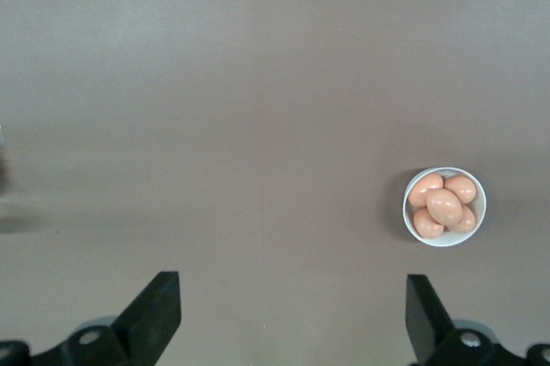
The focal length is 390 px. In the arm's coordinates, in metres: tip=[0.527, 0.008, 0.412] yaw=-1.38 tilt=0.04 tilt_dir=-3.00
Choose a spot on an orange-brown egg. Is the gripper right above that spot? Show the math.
Orange-brown egg: pixel (426, 225)
Going straight down, the gripper lands at: (312, 138)
Gap right in the image ≈ 0.160 m
Gap up in the image ≈ -0.120 m
Image right, in the arm's axes = (cos(yaw), sin(yaw)) = (cos(-1.38), sin(-1.38)) = (0.190, -0.982)
Image up, in the arm's axes = (-sin(yaw), cos(yaw)) = (0.982, 0.190)
Move = gap right × image right + gap up × image up = 0.160 × (0.190, -0.982) + (-0.120) × (0.982, 0.190) = (-0.087, -0.180) m
New position = tip + move = (0.527, 0.008) + (-0.087, -0.180) = (0.440, -0.172) m
Length of the move = √((-0.087)² + (-0.180)²) = 0.200 m
Lined up (within 0.02 m)? 0.200 ≥ 0.02, so no
